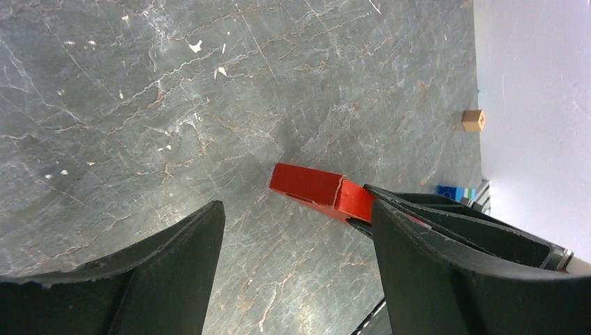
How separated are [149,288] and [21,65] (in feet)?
0.522

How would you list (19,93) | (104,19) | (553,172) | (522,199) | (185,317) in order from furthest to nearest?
(522,199) → (553,172) → (104,19) → (19,93) → (185,317)

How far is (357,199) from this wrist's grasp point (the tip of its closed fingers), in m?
0.087

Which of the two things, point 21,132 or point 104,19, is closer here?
point 21,132

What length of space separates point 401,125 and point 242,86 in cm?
25.8

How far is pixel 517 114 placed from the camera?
0.620 metres

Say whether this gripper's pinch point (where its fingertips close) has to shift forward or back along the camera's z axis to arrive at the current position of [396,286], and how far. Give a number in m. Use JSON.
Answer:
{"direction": "back", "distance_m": 0.040}

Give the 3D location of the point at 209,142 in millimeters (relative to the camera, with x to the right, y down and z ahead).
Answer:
(-69, -20, 230)

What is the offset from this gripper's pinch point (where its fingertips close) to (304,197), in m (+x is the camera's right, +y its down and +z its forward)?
(0.005, 0.004, 0.086)

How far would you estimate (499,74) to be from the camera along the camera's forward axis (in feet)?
2.031

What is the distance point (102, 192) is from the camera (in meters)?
0.185

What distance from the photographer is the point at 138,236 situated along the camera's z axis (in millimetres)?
200

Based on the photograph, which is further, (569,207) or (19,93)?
(569,207)

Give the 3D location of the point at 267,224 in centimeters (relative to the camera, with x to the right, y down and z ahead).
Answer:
(-3.0, 5.1, 27.3)

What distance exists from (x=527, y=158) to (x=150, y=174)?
728 millimetres

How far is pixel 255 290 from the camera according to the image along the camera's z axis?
26.9 cm

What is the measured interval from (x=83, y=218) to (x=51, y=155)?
0.040 meters

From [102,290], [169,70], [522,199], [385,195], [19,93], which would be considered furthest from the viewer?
[522,199]

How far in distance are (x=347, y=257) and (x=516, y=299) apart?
321 millimetres

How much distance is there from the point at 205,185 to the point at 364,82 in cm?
22.8

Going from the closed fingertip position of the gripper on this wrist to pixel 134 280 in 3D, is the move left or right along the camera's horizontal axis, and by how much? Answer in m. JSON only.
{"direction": "left", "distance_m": 0.036}

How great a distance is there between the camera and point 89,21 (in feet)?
0.572

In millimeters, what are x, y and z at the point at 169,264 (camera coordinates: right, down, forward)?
(-37, 27, 85)

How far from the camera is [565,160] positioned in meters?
0.591

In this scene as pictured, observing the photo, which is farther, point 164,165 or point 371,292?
point 371,292

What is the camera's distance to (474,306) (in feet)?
0.199

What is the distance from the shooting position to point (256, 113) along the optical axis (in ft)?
0.845
